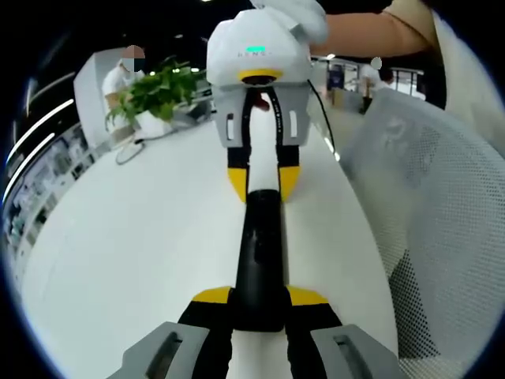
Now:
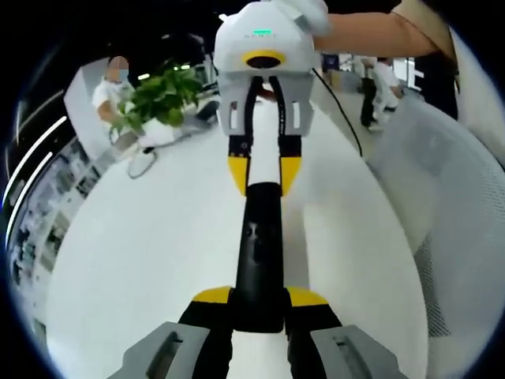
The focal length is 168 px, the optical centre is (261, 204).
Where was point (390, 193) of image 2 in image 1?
[364, 194]
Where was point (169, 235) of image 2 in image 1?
[130, 211]
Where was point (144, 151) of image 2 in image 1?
[135, 142]
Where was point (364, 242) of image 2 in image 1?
[315, 234]
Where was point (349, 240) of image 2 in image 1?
[296, 230]
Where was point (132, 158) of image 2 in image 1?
[123, 147]
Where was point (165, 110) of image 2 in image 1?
[157, 104]
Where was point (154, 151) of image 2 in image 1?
[143, 142]
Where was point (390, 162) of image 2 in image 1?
[365, 160]
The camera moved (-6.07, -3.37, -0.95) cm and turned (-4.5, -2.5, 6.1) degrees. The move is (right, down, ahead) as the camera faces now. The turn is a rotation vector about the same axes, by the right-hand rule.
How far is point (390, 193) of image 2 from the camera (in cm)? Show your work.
Match in image 1: (364, 194)
Lens distortion: too large to triangulate
Depth by eye ≈ 25.2 cm
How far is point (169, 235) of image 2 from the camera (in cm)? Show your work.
Match in image 1: (130, 211)
Lens distortion: too large to triangulate
Depth by eye ≈ 23.8 cm
